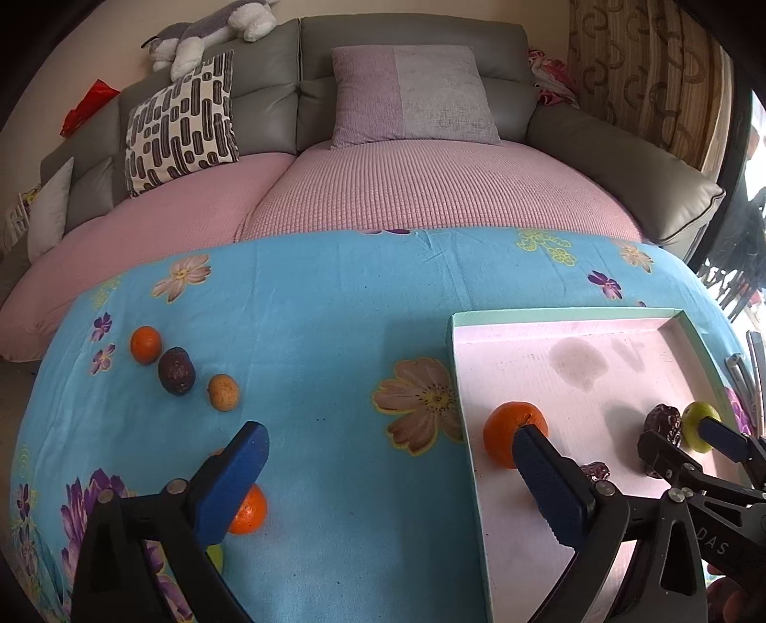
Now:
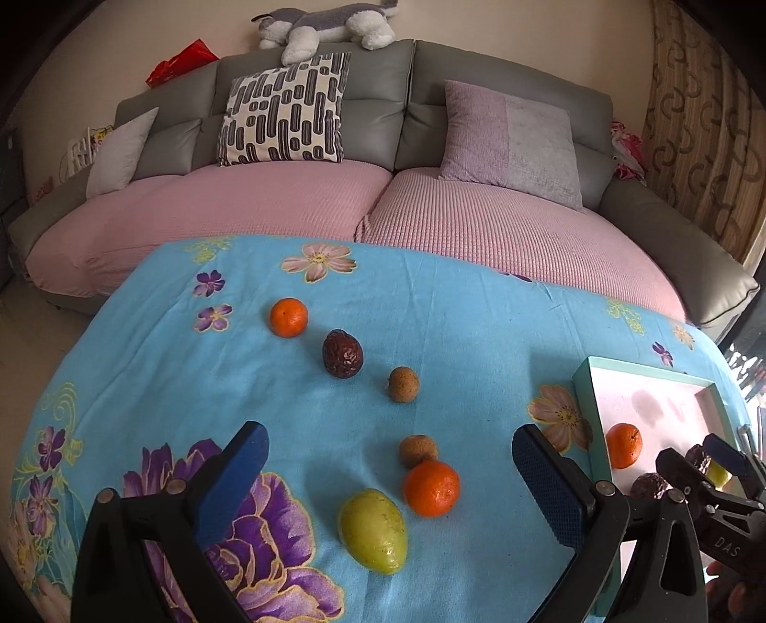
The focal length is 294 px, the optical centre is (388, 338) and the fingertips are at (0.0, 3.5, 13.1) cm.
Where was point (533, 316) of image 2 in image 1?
[398, 275]
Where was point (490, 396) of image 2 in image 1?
[324, 388]
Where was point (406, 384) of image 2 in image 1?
[216, 393]
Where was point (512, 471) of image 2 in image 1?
[342, 480]
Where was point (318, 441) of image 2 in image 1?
[164, 461]
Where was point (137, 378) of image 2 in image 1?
[61, 427]
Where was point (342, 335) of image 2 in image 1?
[171, 354]
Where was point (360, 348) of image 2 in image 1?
[188, 362]
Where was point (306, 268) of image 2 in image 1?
[169, 288]
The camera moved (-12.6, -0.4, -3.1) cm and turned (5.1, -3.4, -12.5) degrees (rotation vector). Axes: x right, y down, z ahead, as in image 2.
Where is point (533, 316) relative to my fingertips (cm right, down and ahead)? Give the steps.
In image 1: (398, 275)
Lens distortion: too large to triangulate
Depth by eye ~ 30.0 cm
Right of the camera ~ 16.2 cm
Down from the camera ~ -2.4 cm
Offset = (right, down, depth) - fingertips = (16.2, -2.4, 30.0) - (0.0, 3.5, 13.1) = (16.2, -5.9, 16.9) cm
Would the fingertips close on that exact spot? no
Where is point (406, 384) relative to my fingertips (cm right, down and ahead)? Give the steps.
In image 1: (216, 393)
Lens distortion: too large to triangulate
Depth by eye ~ 20.9 cm
Right of the camera = (x - centre x) * depth / focal length = (406 - 388) * 20.9 / 294 = 1.3 cm
Down from the camera = (y - centre y) * depth / focal length = (384 - 338) * 20.9 / 294 = 3.3 cm
Offset = (right, down, depth) - fingertips = (1.3, 3.3, 20.9) - (0.0, 3.5, 13.1) = (1.3, -0.2, 7.8) cm
Would the fingertips close on that exact spot? no
